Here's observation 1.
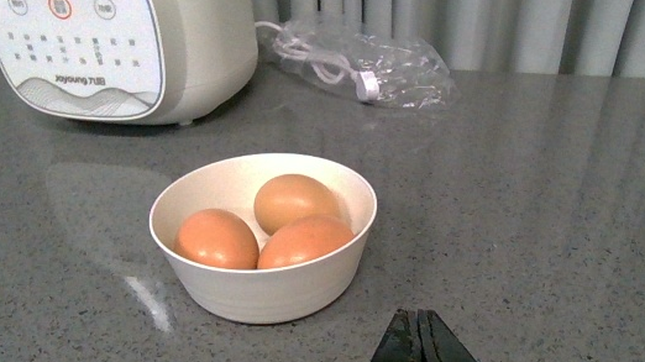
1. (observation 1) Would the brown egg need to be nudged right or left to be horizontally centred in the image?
right
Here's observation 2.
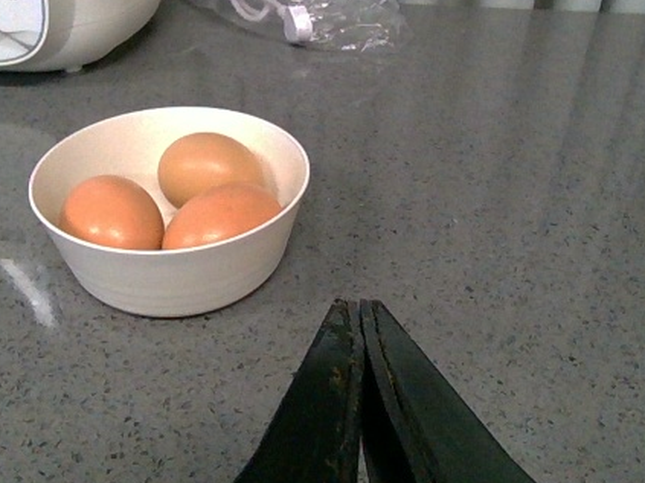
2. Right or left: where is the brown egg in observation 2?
left
